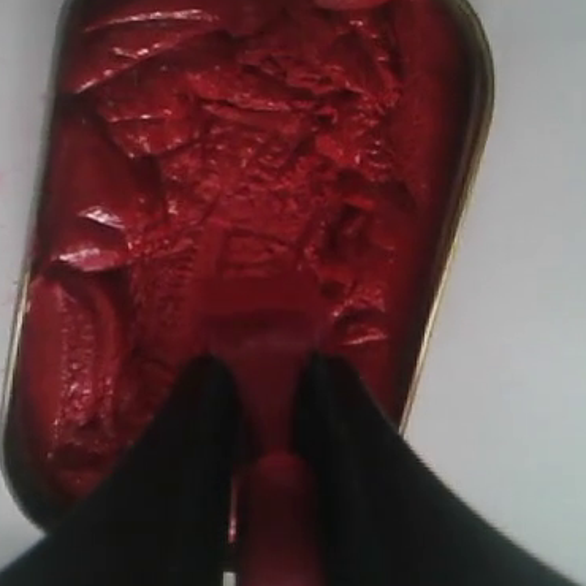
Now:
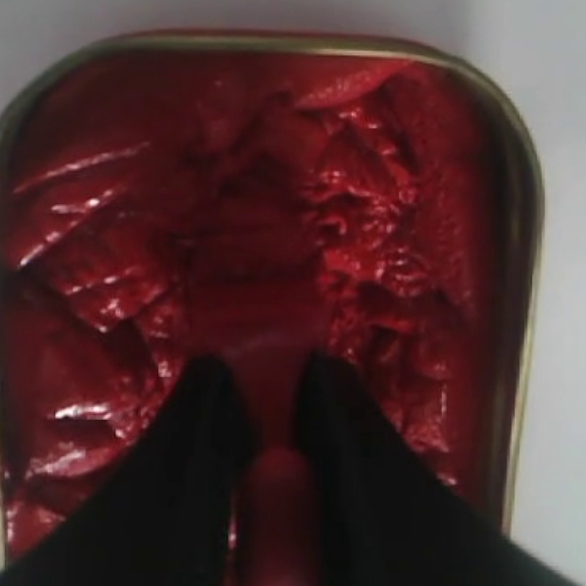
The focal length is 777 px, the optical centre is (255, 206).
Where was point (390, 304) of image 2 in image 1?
[360, 187]
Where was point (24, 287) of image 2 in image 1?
[78, 108]
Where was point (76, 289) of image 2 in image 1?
[117, 119]
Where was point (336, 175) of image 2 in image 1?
[337, 69]
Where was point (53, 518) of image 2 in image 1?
[65, 298]
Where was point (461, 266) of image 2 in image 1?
[424, 159]
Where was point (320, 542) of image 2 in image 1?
on the gripper
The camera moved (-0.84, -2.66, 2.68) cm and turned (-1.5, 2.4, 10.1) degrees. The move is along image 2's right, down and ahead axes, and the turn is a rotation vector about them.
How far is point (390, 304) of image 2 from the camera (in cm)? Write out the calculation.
Match in image 1: (360, 187)
Lens distortion: small
Corrected for the turn = (360, 187) rotated by (1.5, -2.4, -10.1) degrees = (321, 152)
Disparity in y = 152 - 304 = -152 px
Pixels from centre = 152 - 206 = -54 px
Depth = (focal length × move down - pixels from centre × move ahead) / disparity = (777 × (-2.66) - (-54) × 2.68) / (-152) = (-2066.82 - (-144.72)) / (-152) = -1922.1 / (-152) = 12.6 cm
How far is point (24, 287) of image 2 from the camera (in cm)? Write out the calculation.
Match in image 1: (78, 108)
Lens distortion: small
Corrected for the turn = (78, 108) rotated by (1.5, -2.4, -10.1) degrees = (26, 122)
Disparity in y = 122 - 287 = -165 px
Pixels from centre = 122 - 206 = -84 px
Depth = (focal length × move down - pixels from centre × move ahead) / disparity = (777 × (-2.66) - (-84) × 2.68) / (-165) = (-2066.82 - (-225.12)) / (-165) = -1841.7 / (-165) = 11.2 cm
